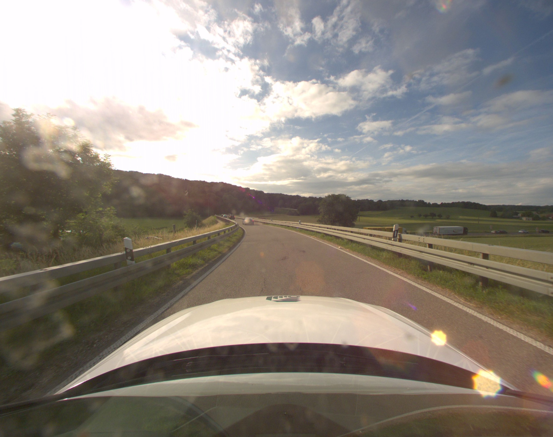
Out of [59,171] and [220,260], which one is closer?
[220,260]

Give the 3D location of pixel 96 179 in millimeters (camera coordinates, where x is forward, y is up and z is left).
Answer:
(9704, 1741, 8629)

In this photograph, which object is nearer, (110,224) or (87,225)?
(87,225)

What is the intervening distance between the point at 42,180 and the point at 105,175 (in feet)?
7.39

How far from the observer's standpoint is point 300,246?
10697 millimetres

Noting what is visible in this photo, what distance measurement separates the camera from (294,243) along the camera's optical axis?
1200 cm

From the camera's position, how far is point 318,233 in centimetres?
1550

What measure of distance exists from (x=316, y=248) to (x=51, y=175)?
11534mm

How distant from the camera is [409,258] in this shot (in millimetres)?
6113

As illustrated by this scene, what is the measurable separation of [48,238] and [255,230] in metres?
19.2

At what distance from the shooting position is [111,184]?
10885mm

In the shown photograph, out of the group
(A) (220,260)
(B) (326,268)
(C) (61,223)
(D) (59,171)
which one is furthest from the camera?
(D) (59,171)

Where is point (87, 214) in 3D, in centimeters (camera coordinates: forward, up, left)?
(1045, 13, 976)

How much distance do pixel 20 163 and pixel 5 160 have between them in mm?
1623

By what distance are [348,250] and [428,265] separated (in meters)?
3.92

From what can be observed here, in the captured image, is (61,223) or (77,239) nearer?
(61,223)

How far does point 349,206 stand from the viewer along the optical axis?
51.5m

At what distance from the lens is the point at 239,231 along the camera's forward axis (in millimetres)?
23205

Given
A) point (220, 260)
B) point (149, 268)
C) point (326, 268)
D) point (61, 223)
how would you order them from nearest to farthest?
1. point (149, 268)
2. point (326, 268)
3. point (220, 260)
4. point (61, 223)

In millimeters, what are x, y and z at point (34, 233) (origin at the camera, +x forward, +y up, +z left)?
(8326, -629, 9915)

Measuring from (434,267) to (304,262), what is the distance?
3.53 m

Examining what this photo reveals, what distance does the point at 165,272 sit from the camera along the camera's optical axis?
5.80 meters

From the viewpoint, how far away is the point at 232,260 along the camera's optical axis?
25.6 ft
